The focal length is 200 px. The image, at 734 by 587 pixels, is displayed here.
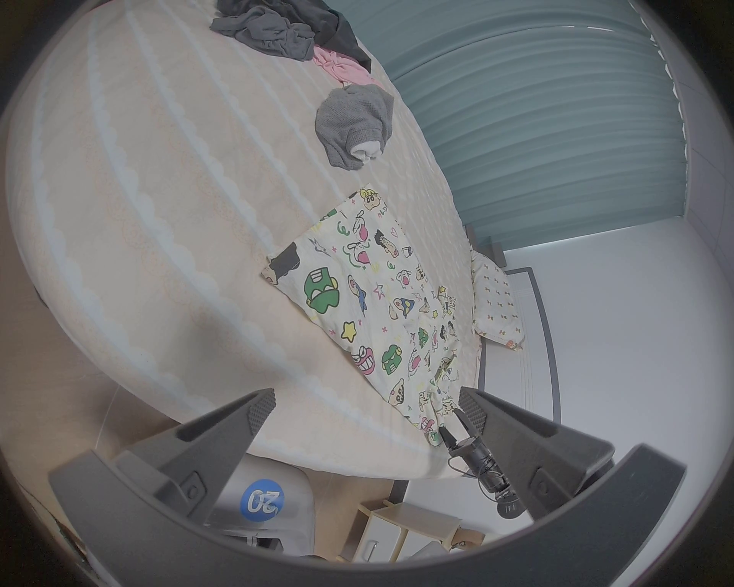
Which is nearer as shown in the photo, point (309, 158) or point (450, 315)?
point (309, 158)

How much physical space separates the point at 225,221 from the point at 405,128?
94.0 centimetres

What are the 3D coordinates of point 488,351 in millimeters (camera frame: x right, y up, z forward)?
(788, -371, 1124)

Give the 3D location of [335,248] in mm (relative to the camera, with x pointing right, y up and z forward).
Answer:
(-38, 58, 247)

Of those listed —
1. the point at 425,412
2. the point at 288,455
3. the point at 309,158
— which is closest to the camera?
the point at 288,455

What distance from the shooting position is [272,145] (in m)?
0.20

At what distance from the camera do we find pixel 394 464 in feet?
0.97

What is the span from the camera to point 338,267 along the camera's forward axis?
0.682 feet

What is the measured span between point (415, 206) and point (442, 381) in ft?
1.64

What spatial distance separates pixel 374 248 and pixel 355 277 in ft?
0.28

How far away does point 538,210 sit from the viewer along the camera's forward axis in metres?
1.25

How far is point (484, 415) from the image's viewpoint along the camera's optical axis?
66 mm

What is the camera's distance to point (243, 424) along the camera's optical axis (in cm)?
6.3

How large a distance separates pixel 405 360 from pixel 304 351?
189 millimetres

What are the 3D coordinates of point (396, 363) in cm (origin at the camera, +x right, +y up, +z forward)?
(5.0, -11.2, 30.8)

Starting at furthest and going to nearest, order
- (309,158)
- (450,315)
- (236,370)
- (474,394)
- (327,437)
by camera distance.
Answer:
(450,315) > (309,158) > (327,437) > (236,370) > (474,394)

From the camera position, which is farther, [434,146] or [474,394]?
[434,146]

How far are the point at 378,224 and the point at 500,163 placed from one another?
1.51 meters

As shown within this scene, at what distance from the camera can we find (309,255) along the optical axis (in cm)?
18.0

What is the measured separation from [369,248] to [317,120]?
24.1 cm

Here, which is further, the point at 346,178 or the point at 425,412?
the point at 425,412

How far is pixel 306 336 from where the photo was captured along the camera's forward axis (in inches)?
8.14

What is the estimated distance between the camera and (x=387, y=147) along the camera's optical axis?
1.575ft
